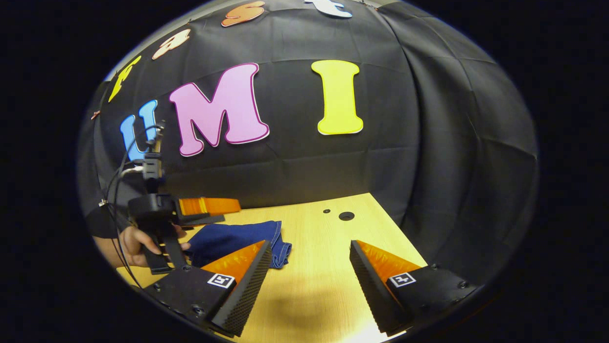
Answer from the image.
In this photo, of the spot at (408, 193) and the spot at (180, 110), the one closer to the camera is the spot at (180, 110).
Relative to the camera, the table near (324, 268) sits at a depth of 315 mm.
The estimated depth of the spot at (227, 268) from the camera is 81 mm.
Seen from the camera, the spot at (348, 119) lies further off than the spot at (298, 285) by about 198 mm.
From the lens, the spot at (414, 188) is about 588 mm away.
